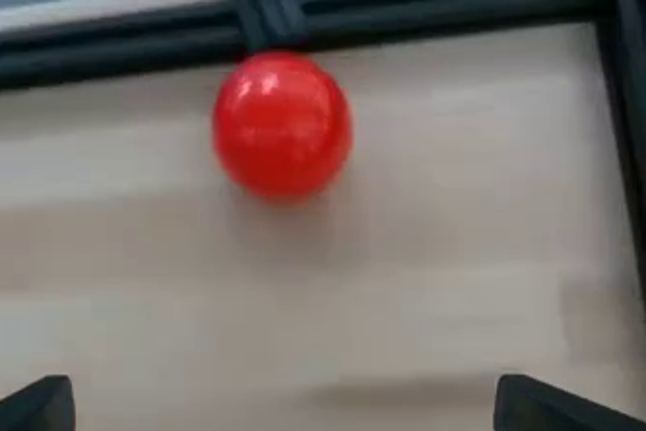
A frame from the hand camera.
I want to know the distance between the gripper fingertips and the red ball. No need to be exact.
Something like 14 centimetres.
